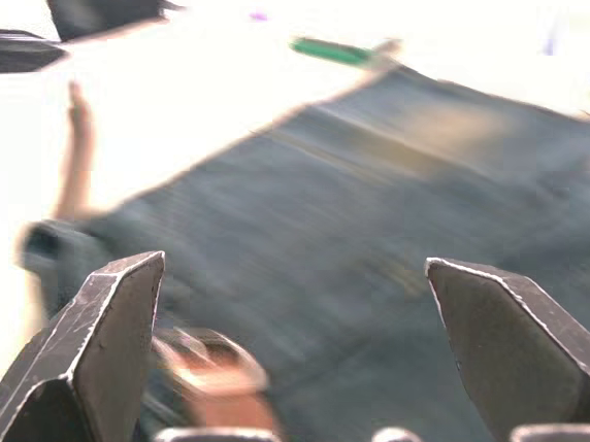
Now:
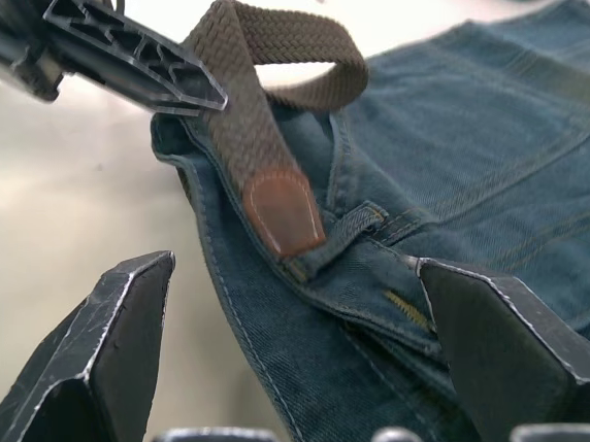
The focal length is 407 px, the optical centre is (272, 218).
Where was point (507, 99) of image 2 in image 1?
[324, 171]
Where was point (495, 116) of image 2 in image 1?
[308, 190]
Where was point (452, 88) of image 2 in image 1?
[281, 167]
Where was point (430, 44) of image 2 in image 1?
[276, 128]
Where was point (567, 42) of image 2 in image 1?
[392, 108]
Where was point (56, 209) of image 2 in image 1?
out of view
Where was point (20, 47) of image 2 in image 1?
out of view
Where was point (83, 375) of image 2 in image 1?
on the gripper
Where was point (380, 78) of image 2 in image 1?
[222, 168]
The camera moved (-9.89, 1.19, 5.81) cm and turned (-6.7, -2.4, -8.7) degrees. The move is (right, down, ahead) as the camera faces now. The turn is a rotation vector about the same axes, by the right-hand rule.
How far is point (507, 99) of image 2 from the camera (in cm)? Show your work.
In image 1: (324, 171)
Lens distortion: small
With the camera's turn undone = (324, 171) rotated by (6.7, 2.4, 8.7) degrees = (353, 132)
Shift in x = 353 − 507 = -154 px
Pixels from centre = 353 − 272 = 81 px
Depth = (focal length × move right − pixels from centre × move ahead) ÷ shift = (407 × (-9.89) − 81 × 5.81) ÷ (-154) = (-4025.23 − 470.61) ÷ (-154) = -4495.84 ÷ (-154) = 29.2 cm
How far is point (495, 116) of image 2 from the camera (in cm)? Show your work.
In image 1: (308, 190)
Lens distortion: small
With the camera's turn undone = (308, 190) rotated by (6.7, 2.4, 8.7) degrees = (333, 149)
Shift in x = 333 − 495 = -162 px
Pixels from centre = 333 − 272 = 61 px
Depth = (focal length × move right − pixels from centre × move ahead) ÷ shift = (407 × (-9.89) − 61 × 5.81) ÷ (-162) = (-4025.23 − 354.41) ÷ (-162) = -4379.64 ÷ (-162) = 27.0 cm
